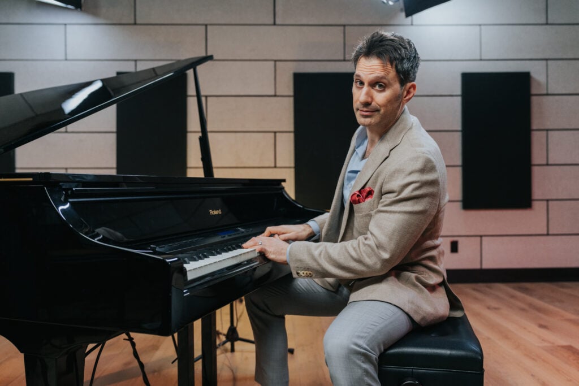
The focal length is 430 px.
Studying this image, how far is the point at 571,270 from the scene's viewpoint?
419 cm

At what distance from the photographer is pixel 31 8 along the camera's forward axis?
3.87m

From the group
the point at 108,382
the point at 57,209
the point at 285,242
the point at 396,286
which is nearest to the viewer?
the point at 57,209

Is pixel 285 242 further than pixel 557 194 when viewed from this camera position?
No

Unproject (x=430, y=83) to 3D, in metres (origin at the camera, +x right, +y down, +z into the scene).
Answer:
(1.32, -1.02, 4.05)

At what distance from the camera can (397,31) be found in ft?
13.1

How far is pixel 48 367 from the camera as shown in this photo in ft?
3.62

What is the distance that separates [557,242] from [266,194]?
11.2ft

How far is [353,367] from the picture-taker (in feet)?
3.90

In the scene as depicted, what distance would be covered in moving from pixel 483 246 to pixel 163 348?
302cm

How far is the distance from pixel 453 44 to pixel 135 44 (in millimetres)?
2928

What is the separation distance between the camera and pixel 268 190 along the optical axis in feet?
7.07

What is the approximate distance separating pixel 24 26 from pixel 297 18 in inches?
96.6

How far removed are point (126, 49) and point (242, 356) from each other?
9.49 feet

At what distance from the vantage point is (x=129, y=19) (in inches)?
153

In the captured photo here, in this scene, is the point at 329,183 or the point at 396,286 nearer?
the point at 396,286

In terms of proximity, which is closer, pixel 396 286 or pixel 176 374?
pixel 396 286

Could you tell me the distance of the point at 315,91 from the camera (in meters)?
3.95

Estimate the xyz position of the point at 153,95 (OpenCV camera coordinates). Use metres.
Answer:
(-1.24, -0.88, 3.93)

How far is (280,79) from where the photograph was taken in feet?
13.1

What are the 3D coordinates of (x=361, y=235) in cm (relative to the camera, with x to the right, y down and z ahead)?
(23, 14, 137)

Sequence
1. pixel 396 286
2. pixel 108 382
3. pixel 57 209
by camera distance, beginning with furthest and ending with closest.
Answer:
pixel 108 382 → pixel 396 286 → pixel 57 209

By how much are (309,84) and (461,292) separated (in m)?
2.30
